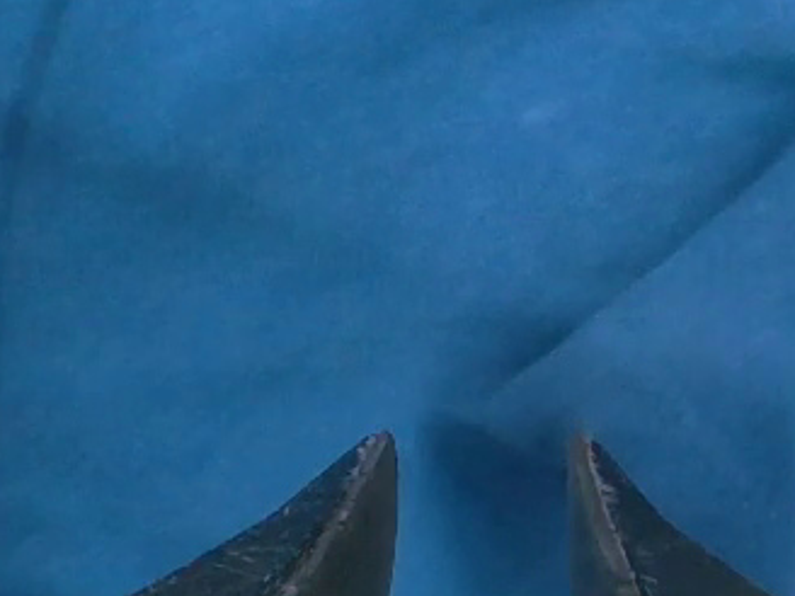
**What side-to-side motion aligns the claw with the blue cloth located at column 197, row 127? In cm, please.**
Probably 4.7 cm to the left.

